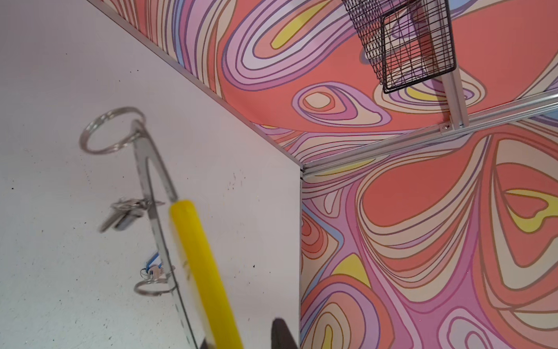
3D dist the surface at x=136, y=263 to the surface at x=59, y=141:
8.2 inches
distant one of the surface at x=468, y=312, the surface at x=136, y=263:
the surface at x=468, y=312
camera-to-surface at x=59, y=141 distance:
13.7 inches
